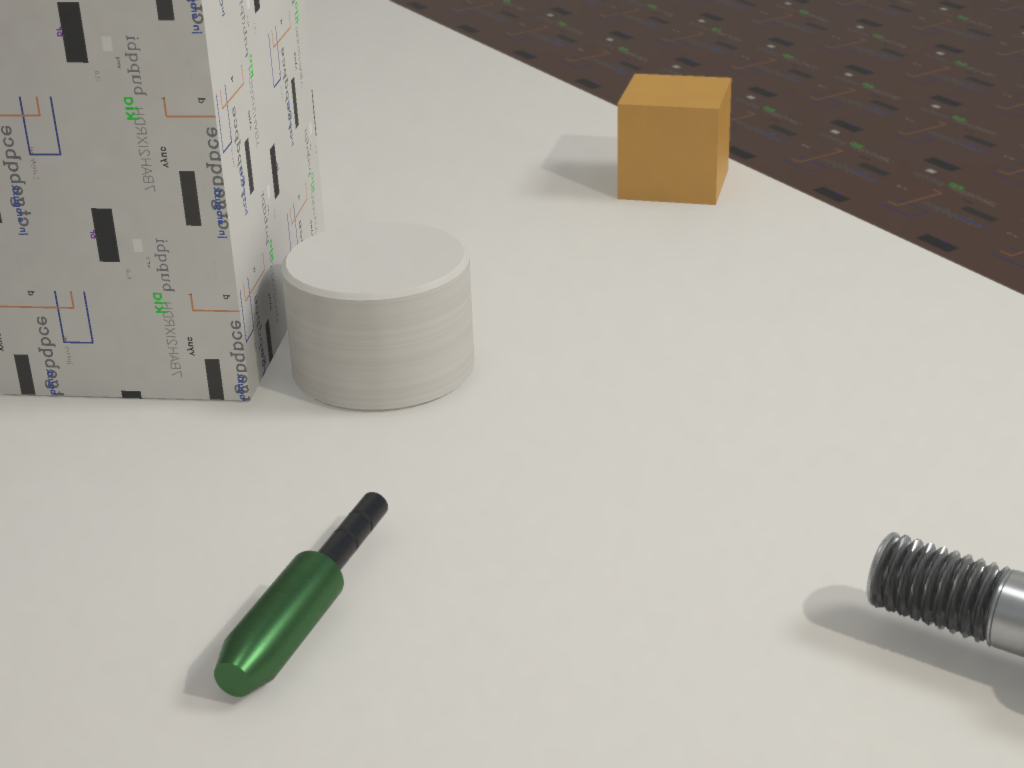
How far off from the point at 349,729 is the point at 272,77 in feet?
0.647

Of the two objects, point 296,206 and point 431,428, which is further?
point 296,206

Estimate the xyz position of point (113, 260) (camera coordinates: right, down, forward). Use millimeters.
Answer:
(-99, -31, 400)

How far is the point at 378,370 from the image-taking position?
0.402 metres

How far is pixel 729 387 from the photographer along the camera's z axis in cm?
41.5

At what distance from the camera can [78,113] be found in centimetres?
38.3

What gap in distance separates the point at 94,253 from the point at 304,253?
0.053 meters

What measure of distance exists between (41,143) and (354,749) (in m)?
0.177

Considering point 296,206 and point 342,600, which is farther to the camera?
point 296,206

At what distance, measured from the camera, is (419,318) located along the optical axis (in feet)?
1.309

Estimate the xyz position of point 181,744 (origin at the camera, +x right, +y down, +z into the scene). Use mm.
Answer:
(-61, 67, 299)

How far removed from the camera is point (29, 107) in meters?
0.383

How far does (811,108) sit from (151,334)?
231.7cm

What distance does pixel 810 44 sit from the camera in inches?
115.23

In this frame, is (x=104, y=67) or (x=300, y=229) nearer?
(x=104, y=67)

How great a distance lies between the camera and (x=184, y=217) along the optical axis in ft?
1.287

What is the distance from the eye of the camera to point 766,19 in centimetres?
308.2
